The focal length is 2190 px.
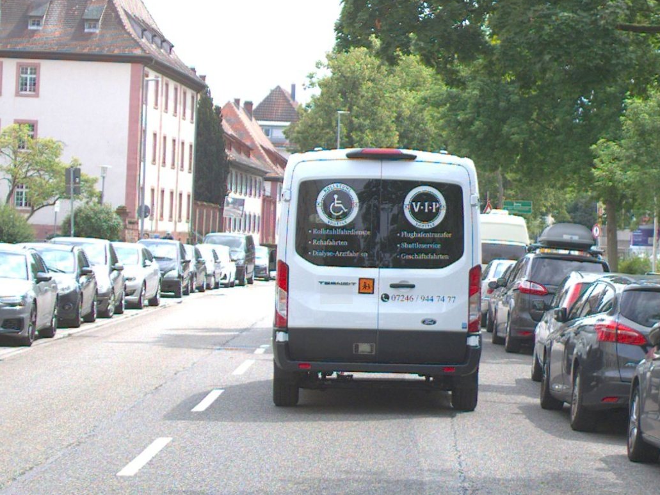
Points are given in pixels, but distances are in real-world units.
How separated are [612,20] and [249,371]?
1123cm

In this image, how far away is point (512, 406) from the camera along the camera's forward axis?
22.3 meters

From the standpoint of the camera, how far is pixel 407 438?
17950 mm

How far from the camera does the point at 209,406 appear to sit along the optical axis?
69.4 ft

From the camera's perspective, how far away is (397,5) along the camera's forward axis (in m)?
37.7

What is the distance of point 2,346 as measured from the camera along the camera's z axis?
30230mm

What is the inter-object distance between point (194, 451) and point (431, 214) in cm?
424

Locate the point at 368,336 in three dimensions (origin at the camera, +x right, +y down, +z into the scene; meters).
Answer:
(0.35, 0.81, 20.03)

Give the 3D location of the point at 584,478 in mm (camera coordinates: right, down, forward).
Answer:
(1804, 1624, 15450)

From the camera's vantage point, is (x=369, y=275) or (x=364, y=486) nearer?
(x=364, y=486)

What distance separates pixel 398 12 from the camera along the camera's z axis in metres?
37.8

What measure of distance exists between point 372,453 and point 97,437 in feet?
8.44

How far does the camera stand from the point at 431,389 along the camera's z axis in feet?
68.9

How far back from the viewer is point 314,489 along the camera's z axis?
14189 mm

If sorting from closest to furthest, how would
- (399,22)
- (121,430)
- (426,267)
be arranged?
(121,430), (426,267), (399,22)

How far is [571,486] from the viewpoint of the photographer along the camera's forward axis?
14.9 meters

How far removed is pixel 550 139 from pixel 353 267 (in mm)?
47767

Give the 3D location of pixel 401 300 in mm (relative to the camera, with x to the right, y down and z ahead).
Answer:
(651, 484, 20043)

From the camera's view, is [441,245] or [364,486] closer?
[364,486]

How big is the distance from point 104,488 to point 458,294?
646 cm

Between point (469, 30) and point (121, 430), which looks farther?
point (469, 30)

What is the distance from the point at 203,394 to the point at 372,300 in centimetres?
366

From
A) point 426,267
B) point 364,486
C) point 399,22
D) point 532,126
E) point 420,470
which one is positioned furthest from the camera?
point 532,126
